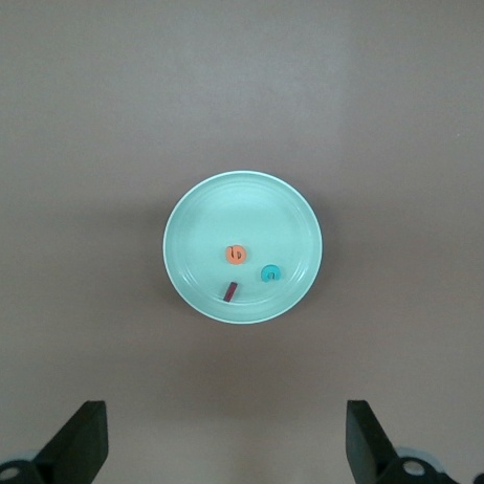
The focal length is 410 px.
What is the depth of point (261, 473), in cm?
62.9
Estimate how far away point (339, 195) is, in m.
0.52
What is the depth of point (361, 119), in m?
0.49
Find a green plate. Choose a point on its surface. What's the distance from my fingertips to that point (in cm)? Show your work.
Where the fingertips would meet: at (228, 409), depth ~ 16.4 cm
Green plate: at (251, 210), depth ~ 51.2 cm
Ahead = object depth - fingertip depth = 51.2 - 16.4 = 34.8 cm
Right of the fingertips ~ 0.8 cm
Down from the fingertips ~ -12.0 cm
Straight-line distance = sqrt(ahead**2 + right**2 + down**2) = sqrt(34.8**2 + 0.8**2 + (-12.0)**2) = 36.8 cm
